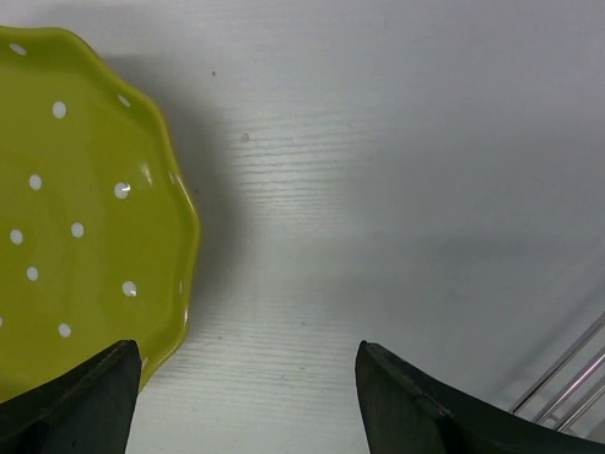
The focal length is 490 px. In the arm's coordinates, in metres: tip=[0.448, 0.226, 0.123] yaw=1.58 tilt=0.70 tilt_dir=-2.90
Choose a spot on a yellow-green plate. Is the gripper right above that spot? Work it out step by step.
Yellow-green plate: pixel (21, 185)
Where the gripper would land: (291, 283)
Gap right in the image ≈ -0.142 m
Gap up in the image ≈ 0.054 m
Image right, in the arm's axes = (cos(yaw), sin(yaw)) = (cos(1.58), sin(1.58)) = (-0.009, 1.000)
Image up, in the arm's axes = (-sin(yaw), cos(yaw)) = (-1.000, -0.009)
Move = gap right · image right + gap up · image up = -0.142 · (-0.009, 1.000) + 0.054 · (-1.000, -0.009) = (-0.053, -0.142) m
Target = tip + move = (0.448, 0.226) + (-0.053, -0.142) = (0.395, 0.084) m
Distance to move = √((-0.053)² + (-0.142)²) = 0.152 m
Lined up (within 0.02 m)? 0.152 ≥ 0.02, so no
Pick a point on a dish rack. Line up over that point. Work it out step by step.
Dish rack: pixel (594, 404)
Where the gripper would land: (291, 283)
Gap right in the image ≈ 0.153 m
Gap up in the image ≈ -0.058 m
Image right, in the arm's axes = (cos(yaw), sin(yaw)) = (cos(1.58), sin(1.58)) = (-0.009, 1.000)
Image up, in the arm's axes = (-sin(yaw), cos(yaw)) = (-1.000, -0.009)
Move = gap right · image right + gap up · image up = 0.153 · (-0.009, 1.000) + (-0.058) · (-1.000, -0.009) = (0.057, 0.154) m
Target = tip + move = (0.448, 0.226) + (0.057, 0.154) = (0.505, 0.380) m
Distance to move = √(0.057² + 0.154²) = 0.164 m
Lined up before the move (within 0.02 m)? 0.164 ≥ 0.02, so no
